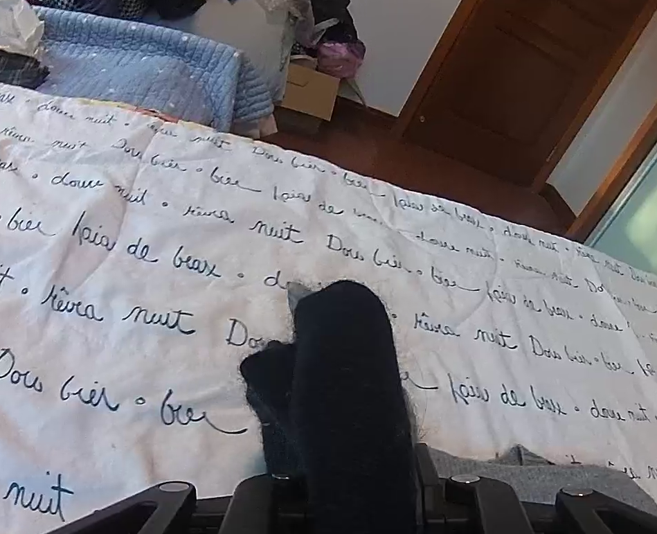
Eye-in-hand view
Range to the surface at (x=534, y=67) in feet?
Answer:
8 ft
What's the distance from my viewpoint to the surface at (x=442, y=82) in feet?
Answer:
8 ft
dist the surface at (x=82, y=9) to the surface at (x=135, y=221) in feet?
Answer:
4 ft
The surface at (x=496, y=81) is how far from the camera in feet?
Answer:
8 ft
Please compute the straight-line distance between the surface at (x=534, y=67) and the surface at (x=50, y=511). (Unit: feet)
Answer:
9 ft
